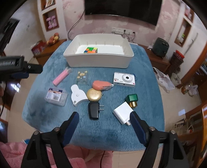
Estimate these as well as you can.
> What's the camera depth reading for the colourful cube seen at [90, 50]?
13.8 inches
> distance from camera to the black plug seen at [93, 111]?
9.5 inches
> What is the depth separation between the white charger seen at [123, 112] and the pink case seen at [101, 85], the farther of the two?
2.0 inches
> From this vantage point, how far off is the surface at [102, 143]?
8.3 inches
> Under 10 inches from the camera, the white bin seen at [98, 62]? Return a boolean.
false
> Estimate the camera's range to the green-capped bottle seen at [132, 100].
9.9 inches
